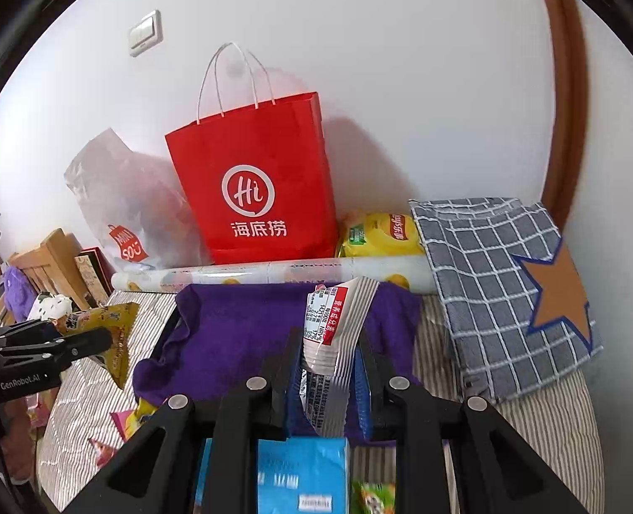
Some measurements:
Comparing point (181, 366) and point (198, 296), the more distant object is point (198, 296).
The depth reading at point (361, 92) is 35.4 cm.
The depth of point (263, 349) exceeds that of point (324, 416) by 21.9 cm.
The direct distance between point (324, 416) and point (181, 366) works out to 29.5 cm.
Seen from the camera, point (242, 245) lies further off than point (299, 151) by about 11.8 cm.
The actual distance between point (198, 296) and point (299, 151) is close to 27.7 cm.
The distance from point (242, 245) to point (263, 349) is 18.4 cm.
